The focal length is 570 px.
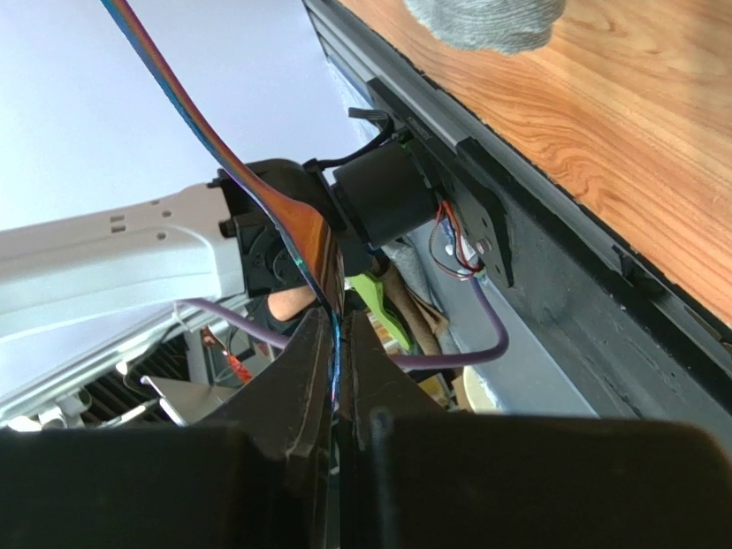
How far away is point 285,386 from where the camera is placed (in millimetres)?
94

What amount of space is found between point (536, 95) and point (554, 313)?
13.7 centimetres

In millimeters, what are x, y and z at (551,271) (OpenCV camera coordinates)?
(90, -2, 285)

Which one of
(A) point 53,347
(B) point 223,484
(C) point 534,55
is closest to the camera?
(B) point 223,484

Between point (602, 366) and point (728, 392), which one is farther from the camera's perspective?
point (602, 366)

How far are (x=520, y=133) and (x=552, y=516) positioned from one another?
0.225 m

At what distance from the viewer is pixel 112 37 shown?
1.817 ft

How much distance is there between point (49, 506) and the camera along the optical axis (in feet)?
0.102

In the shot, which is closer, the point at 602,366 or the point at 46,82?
the point at 602,366

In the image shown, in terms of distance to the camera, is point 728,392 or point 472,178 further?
point 472,178

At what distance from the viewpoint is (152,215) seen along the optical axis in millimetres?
345

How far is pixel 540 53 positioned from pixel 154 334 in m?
0.722

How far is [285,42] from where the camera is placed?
0.618 metres

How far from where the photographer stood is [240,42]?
602 millimetres

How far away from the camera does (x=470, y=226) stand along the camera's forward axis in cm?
35.9

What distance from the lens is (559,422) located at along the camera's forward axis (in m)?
0.035

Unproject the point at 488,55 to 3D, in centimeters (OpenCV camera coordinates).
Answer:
(4.9, -8.8, 22.7)

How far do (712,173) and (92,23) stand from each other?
0.580 m

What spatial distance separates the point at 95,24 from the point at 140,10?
0.150ft

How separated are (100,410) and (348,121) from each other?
22.25 inches

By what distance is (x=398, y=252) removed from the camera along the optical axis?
30.70 inches

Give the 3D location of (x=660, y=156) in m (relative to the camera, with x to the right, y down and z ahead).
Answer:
(0.079, -0.032, 0.155)

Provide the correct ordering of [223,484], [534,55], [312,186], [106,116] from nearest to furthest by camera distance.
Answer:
[223,484]
[534,55]
[312,186]
[106,116]
